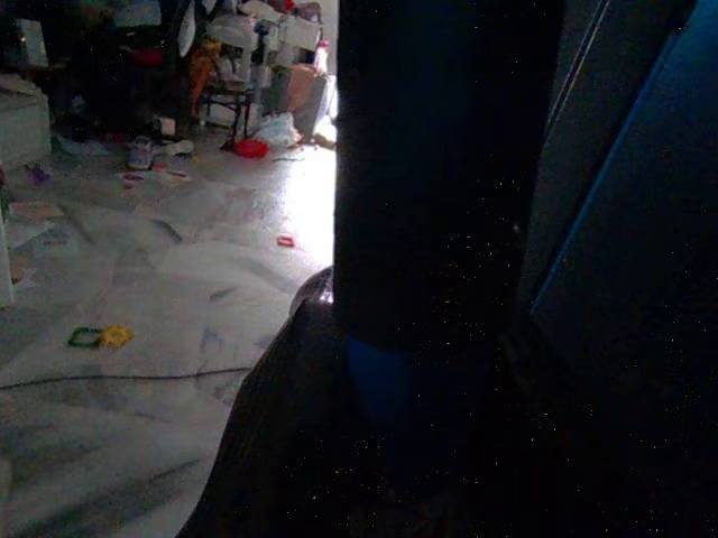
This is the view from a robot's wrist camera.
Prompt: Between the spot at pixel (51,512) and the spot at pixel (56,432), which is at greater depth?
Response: The spot at pixel (56,432)

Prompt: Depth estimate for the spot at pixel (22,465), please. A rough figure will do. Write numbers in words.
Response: Eighty-five centimetres

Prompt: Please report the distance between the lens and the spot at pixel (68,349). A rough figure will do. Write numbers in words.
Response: One hundred twelve centimetres

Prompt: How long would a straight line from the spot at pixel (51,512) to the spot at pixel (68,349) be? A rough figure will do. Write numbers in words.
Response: Forty-three centimetres

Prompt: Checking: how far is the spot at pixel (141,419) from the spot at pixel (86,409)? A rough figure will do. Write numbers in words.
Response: Twelve centimetres

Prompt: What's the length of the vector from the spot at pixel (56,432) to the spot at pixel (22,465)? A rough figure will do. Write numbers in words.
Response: Eight centimetres

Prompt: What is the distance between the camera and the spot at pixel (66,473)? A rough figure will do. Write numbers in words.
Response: Eighty-six centimetres

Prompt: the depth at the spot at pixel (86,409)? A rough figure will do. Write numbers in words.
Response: Ninety-eight centimetres

